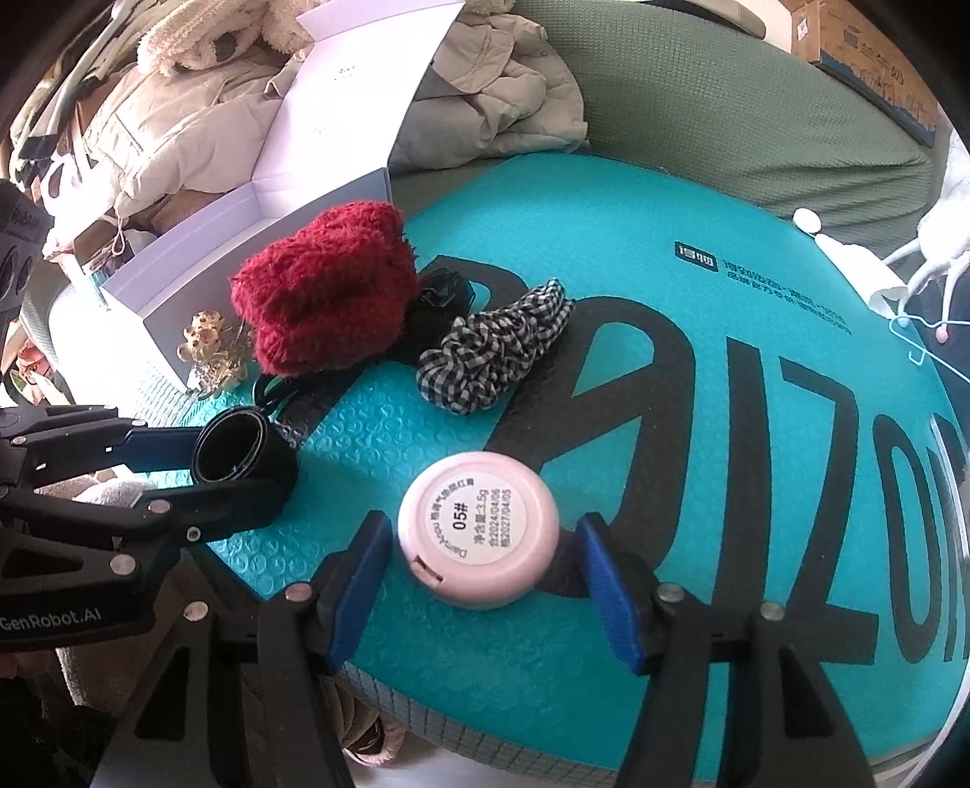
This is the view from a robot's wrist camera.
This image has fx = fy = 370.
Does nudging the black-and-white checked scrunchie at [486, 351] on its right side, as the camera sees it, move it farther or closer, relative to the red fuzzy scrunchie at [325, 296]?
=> closer
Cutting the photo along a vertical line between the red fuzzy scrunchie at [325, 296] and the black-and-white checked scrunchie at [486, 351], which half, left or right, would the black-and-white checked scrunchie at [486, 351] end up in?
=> right
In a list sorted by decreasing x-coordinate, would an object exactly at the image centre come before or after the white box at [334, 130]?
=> before
